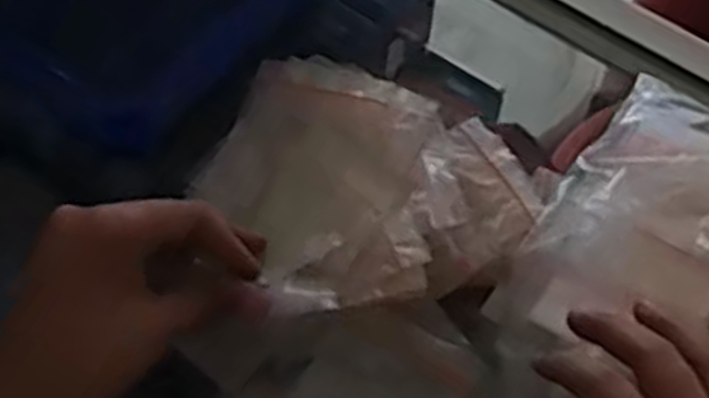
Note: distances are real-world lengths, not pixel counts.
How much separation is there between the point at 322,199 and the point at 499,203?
0.079 meters

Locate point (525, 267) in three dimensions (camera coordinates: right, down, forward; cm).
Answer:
(7.3, 2.9, 44.4)

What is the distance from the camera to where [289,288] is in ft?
1.384

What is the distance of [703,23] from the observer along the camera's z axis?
1.538 meters

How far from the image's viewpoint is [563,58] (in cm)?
101.8

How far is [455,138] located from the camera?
1.558 feet

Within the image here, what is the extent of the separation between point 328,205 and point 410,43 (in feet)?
0.845

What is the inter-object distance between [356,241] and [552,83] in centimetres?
62.3

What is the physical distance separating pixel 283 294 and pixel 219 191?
0.073 metres

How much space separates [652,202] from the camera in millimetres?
445

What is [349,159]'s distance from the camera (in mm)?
452

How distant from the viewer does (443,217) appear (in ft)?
1.430

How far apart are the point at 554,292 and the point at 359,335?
0.282 feet

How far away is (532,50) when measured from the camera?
1.018 m

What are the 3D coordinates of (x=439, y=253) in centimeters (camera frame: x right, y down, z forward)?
(3.6, 2.3, 43.7)

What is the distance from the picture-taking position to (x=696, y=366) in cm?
37.3

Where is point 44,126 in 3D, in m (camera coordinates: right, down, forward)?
(-0.176, -0.041, 0.567)

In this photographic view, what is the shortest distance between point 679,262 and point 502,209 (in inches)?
2.99
